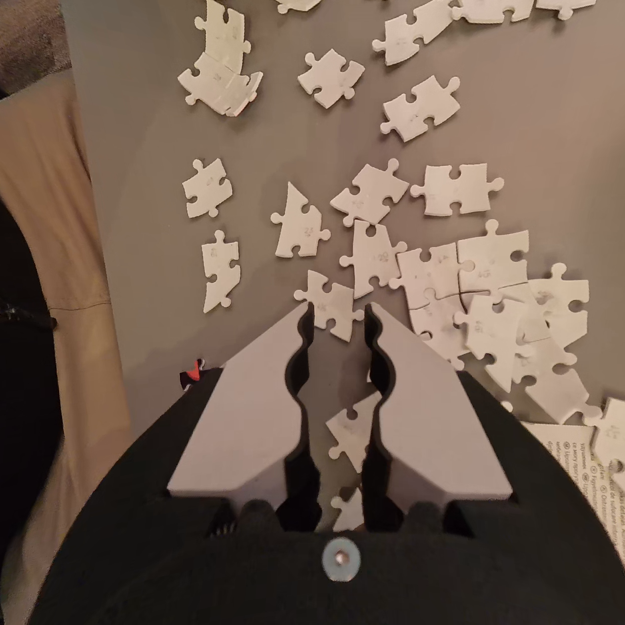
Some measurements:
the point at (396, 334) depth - 10.8 centimeters
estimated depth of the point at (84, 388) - 23.4 centimeters
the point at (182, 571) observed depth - 4.7 centimeters
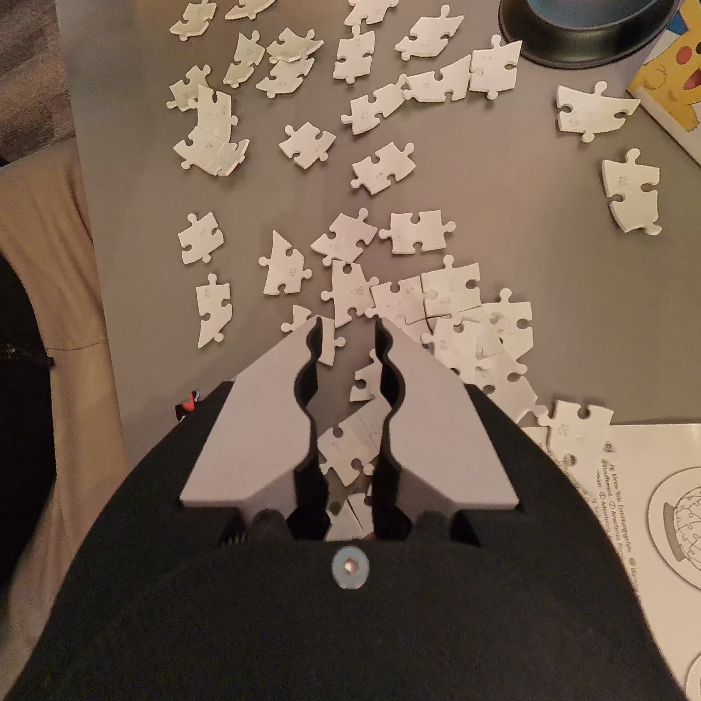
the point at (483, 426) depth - 8.0 centimeters
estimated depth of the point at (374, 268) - 18.4 centimeters
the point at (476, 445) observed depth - 7.5 centimeters
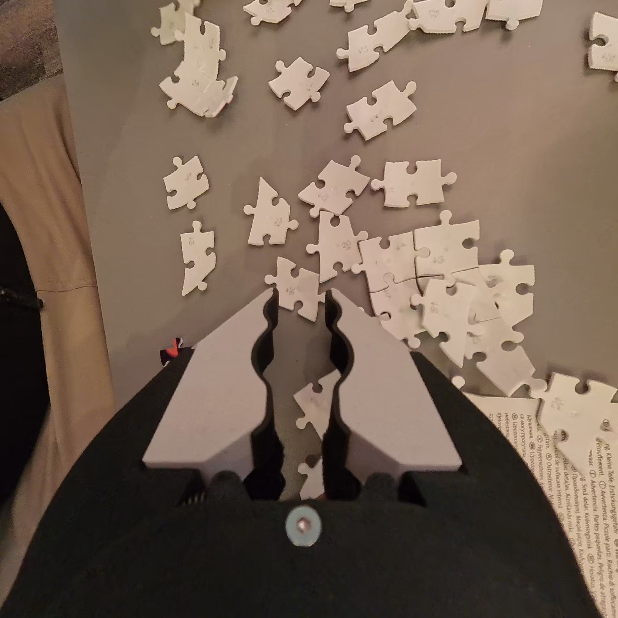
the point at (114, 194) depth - 21.3 centimeters
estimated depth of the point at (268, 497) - 15.9 centimeters
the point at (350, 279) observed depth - 16.7 centimeters
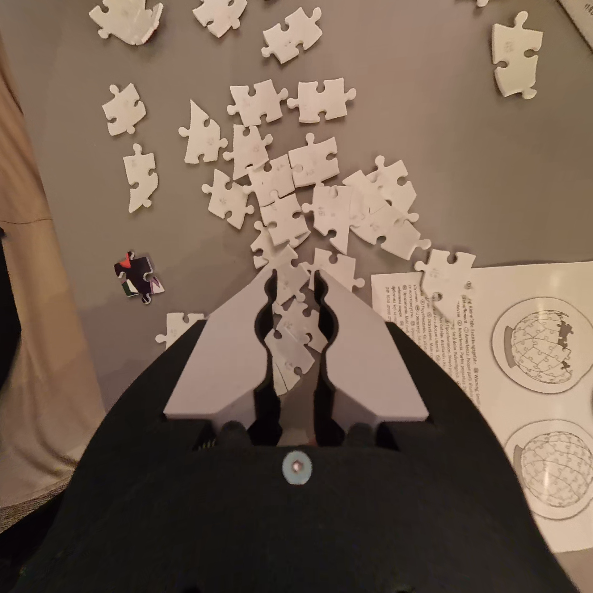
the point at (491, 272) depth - 14.0 centimeters
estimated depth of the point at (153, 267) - 17.5 centimeters
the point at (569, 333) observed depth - 13.3 centimeters
